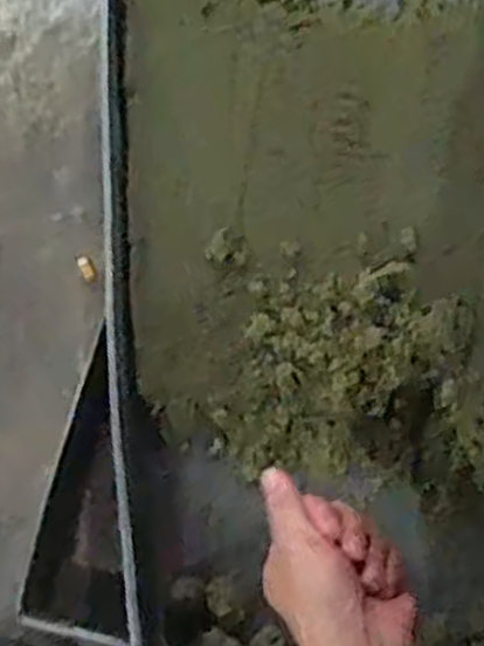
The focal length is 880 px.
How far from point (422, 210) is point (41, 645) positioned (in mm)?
484

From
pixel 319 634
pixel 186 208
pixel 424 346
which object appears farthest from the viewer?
pixel 186 208

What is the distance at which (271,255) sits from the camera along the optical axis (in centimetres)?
75.5

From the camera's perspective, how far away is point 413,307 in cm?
71.1

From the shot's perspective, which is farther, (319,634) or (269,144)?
(269,144)

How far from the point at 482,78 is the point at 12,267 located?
0.491m

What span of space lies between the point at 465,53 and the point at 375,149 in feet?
0.390

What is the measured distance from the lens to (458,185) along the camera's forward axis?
29.44 inches

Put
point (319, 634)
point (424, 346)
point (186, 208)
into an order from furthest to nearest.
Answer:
point (186, 208) → point (424, 346) → point (319, 634)

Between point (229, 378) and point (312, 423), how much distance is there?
3.06 inches

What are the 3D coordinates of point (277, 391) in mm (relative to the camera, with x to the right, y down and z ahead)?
(31, 56, 723)

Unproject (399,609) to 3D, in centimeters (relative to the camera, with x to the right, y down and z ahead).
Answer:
(8.8, 15.9, 47.6)

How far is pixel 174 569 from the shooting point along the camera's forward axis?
695 millimetres

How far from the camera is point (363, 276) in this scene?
0.732 metres

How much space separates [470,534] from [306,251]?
0.895 feet

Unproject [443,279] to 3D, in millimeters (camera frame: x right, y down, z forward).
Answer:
(169, -37, 719)

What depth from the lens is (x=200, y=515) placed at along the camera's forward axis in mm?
717

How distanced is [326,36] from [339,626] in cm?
56.2

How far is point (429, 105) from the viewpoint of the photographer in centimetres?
78.0

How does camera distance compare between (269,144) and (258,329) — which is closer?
(258,329)

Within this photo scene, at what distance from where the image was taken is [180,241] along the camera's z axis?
791 millimetres

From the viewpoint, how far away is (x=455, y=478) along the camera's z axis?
67.2 centimetres
